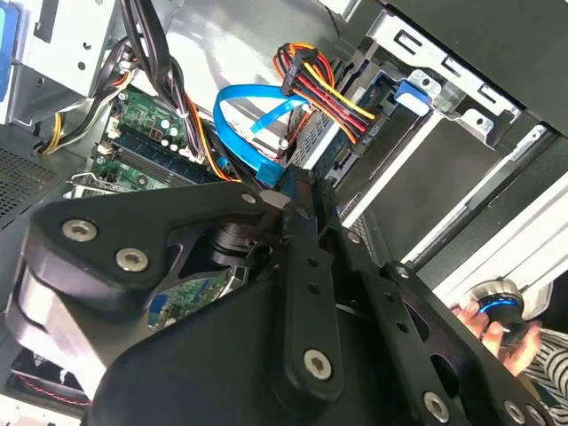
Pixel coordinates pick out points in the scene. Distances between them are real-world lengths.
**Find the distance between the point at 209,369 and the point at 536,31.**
About 17.1 centimeters

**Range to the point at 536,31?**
About 14.0 centimeters

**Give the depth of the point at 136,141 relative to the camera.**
About 31.8 centimeters

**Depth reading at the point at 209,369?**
About 6.2 centimeters

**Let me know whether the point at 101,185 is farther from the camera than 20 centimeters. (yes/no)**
Yes

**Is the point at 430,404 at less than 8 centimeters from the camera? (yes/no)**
Yes

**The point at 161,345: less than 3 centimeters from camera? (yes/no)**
No

